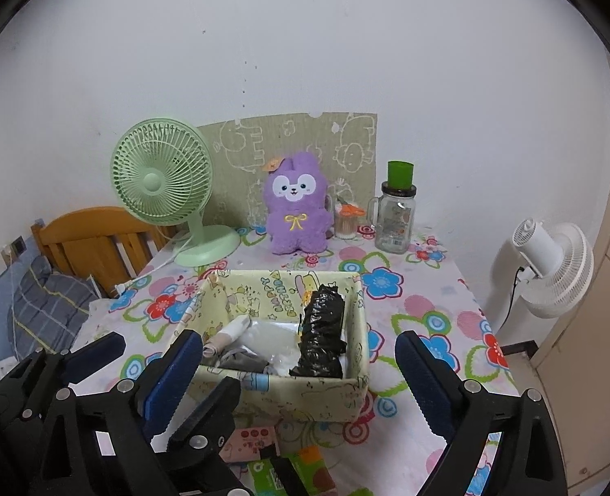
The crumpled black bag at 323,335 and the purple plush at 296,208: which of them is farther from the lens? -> The purple plush.
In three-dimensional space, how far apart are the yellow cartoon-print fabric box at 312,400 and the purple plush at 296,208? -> 37.9cm.
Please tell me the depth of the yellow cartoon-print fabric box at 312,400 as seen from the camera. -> 19.3cm.
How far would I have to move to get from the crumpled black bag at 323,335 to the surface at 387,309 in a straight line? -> 17.3cm.
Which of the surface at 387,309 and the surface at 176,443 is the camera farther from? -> The surface at 387,309.
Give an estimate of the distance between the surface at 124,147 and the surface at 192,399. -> 42.9cm.
